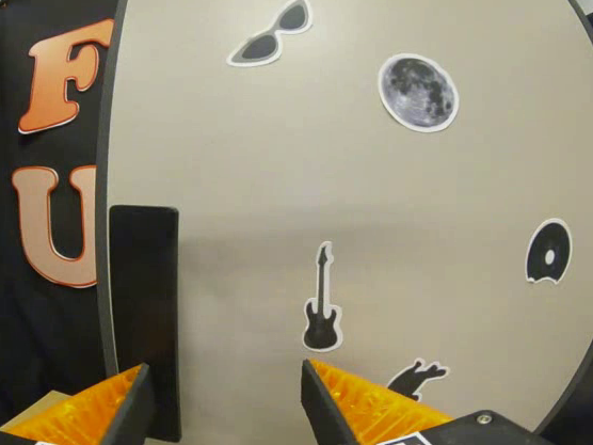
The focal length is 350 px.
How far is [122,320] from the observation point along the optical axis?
144mm

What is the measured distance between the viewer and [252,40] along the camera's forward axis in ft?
0.559

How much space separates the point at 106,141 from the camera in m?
0.167

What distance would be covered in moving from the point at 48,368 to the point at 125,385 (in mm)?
967

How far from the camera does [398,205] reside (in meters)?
0.178

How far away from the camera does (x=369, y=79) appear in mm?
175

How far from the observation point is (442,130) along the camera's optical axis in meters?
0.178

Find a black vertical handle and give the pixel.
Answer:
[144, 321]

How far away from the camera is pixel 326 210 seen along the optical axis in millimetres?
176

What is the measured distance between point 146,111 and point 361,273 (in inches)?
6.12

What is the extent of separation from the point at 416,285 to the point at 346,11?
0.186 meters

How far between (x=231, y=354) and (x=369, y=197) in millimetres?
122

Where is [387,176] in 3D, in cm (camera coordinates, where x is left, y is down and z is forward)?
(-5.0, -2.7, 17.7)

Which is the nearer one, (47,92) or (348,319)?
(348,319)

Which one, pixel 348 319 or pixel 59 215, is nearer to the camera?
pixel 348 319

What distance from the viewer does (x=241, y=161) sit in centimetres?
17.3

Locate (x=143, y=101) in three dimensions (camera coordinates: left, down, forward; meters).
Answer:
(0.084, -0.079, 0.167)

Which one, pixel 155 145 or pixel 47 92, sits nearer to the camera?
pixel 155 145
